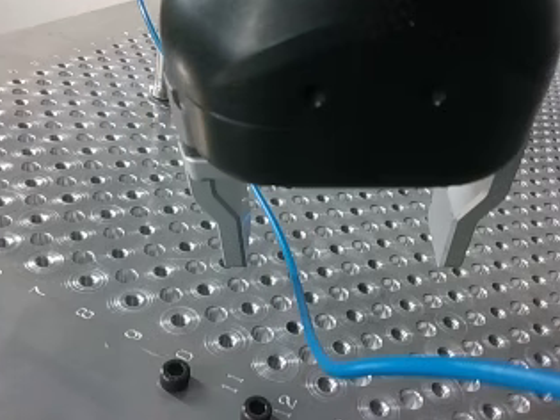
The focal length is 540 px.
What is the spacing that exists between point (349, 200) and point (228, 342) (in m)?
0.129

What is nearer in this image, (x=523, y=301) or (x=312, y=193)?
(x=523, y=301)

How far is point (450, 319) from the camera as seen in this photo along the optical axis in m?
0.236

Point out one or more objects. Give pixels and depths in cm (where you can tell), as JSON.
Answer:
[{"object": "blue cable", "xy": [299, 294]}, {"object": "desk", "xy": [27, 221], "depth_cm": 23.6}]

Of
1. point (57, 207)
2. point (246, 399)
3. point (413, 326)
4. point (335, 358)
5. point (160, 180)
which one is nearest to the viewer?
point (246, 399)

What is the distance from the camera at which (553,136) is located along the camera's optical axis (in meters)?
0.455

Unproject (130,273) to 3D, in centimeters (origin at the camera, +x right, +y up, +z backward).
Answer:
(-6.1, -2.6, -22.3)

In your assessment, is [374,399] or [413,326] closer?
[374,399]

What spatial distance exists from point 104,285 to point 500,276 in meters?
0.189

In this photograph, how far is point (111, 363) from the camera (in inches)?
7.24

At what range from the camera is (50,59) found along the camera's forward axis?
37.6cm

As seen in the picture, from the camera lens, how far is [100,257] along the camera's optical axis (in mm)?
226

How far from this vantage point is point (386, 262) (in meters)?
0.261

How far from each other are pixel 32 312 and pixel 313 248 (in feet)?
0.405

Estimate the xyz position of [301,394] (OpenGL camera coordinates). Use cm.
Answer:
(0.7, -6.5, -18.7)

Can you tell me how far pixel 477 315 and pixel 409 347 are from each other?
4.6cm

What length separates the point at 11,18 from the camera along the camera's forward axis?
1551mm

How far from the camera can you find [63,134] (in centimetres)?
30.0
